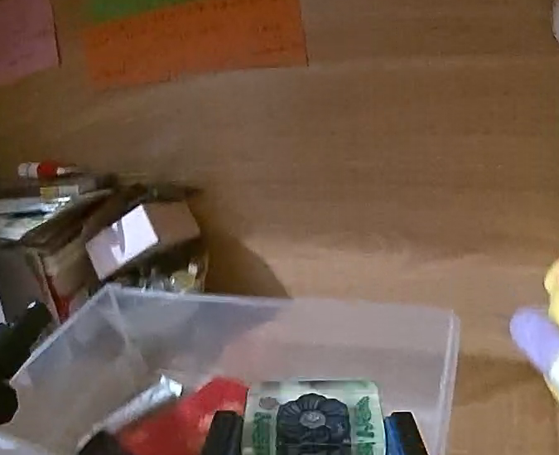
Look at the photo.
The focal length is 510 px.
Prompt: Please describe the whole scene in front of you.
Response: A translucent plastic bin with a few items in it, including something red, sits in front of a wood-toned backdrop. A pale green item with a dark flower-like design is at the bottom of the view, with a cluttered pile on the left and a yellow and purple object at the right edge. Coloured papers are on the backdrop at the top.

Prompt: Would you say the small pale green packet at 315,433 sits under 0.23m away from the camera?
Response: yes

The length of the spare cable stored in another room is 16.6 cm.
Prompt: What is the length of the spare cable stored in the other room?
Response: The spare cable is 16.6 cm long.

Prompt: Please estimate how far the small pale green packet at 315,433 lies from the point at 7,263. I need it in m.
Response: around 0.34m

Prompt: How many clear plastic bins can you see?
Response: I can see one clear plastic bin.

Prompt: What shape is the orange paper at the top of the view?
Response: Roughly rectangular

Prompt: Estimate the distance between the camera and the point at 7,263. I need it in m.
Response: around 0.37m

